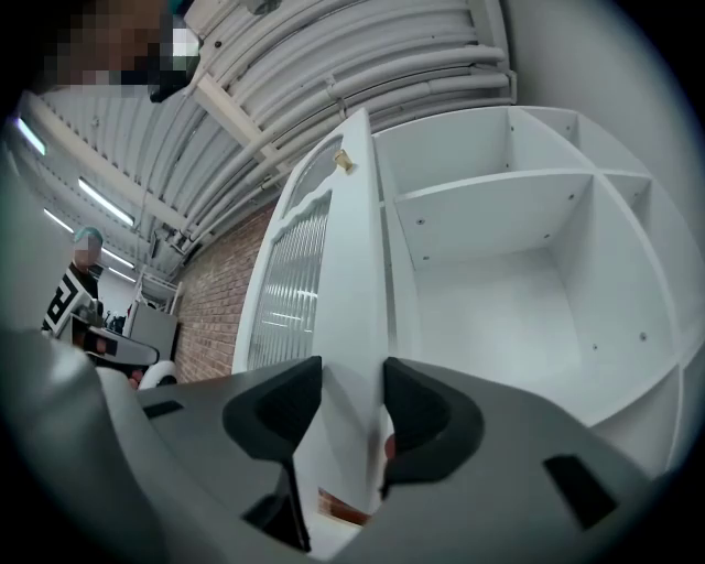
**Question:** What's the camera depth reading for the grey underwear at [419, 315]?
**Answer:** I can't find the grey underwear in this picture.

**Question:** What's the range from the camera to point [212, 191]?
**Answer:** 42.9 inches

